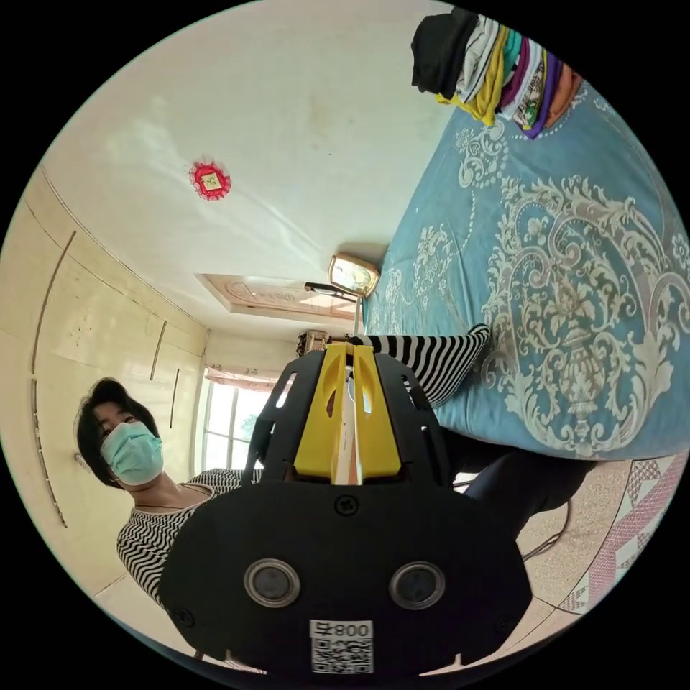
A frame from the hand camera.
the point at 213,336 camera depth (centimeters) = 332.8
the point at 306,511 range from camera (centimeters) = 4.2
the point at 494,227 distance to camera (centimeters) = 27.8
distance from camera to the point at 204,412 (centimeters) = 326.0
far object the point at 412,293 vs the point at 197,252 = point at 197,252
depth to the point at 281,302 (centimeters) = 219.8
straight-line distance the point at 204,412 to the point at 412,293 (centimeters) = 419.3
